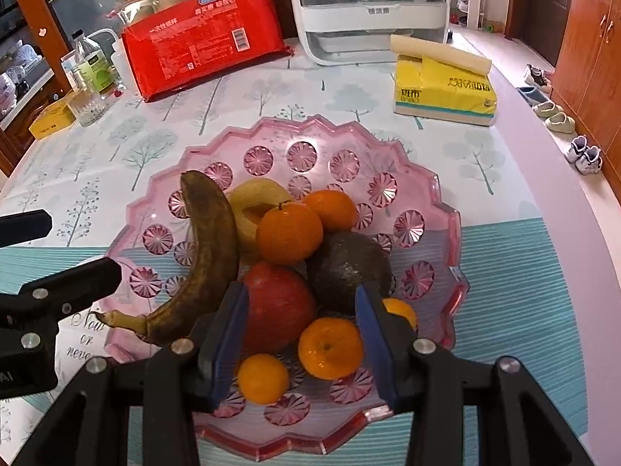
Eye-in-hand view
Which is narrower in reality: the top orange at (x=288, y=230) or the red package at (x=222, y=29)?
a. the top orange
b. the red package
a
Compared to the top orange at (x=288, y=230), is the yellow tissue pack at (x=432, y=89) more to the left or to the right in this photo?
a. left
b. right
b
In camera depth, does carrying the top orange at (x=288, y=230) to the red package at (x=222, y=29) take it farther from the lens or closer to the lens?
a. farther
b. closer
a
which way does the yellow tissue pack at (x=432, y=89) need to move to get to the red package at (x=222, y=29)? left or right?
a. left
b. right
a
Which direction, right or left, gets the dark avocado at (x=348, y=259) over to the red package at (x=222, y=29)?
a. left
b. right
a
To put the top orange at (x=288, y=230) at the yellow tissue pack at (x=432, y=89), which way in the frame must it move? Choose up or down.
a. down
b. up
b
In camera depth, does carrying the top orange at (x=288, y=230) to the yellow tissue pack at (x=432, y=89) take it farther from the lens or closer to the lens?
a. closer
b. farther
b
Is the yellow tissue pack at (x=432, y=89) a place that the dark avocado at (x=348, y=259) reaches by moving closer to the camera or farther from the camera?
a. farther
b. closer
a
